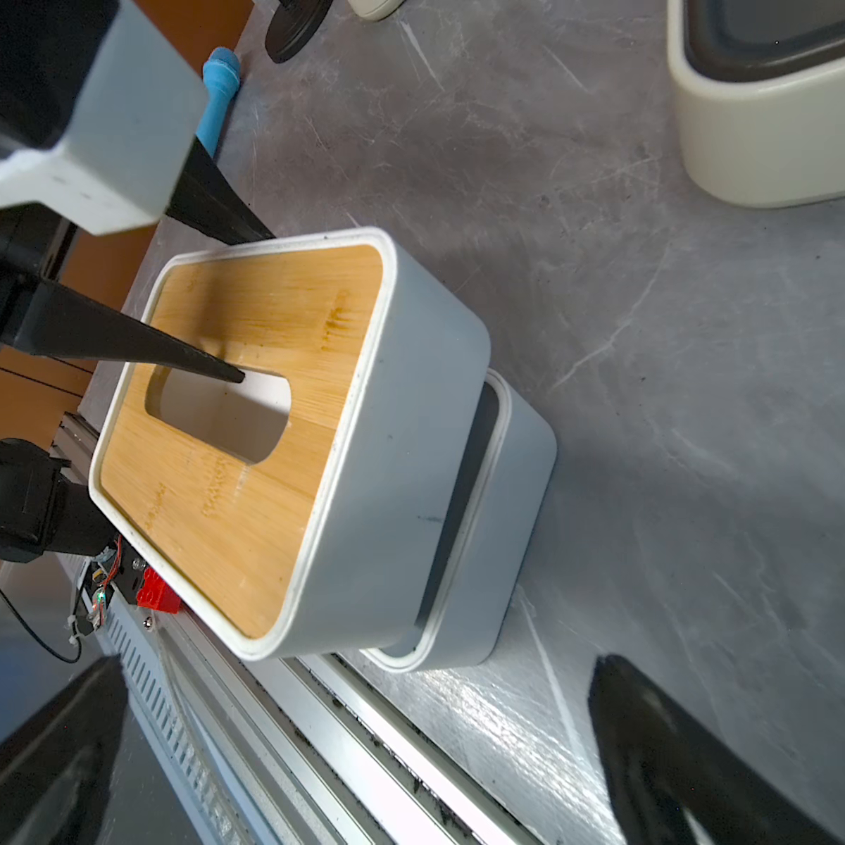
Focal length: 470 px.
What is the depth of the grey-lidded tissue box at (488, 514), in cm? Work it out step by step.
Physical size ≈ 11.2 cm
Endpoints: (423, 670), (533, 408)
Size in the image = √((533 − 423)² + (670 − 408)²) = 284 px
Distance = focal length × physical size / size in the image = 470 × 11.2 / 284 = 18.5 cm
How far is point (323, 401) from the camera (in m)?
0.145
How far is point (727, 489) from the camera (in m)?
0.189
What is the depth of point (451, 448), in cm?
16.5
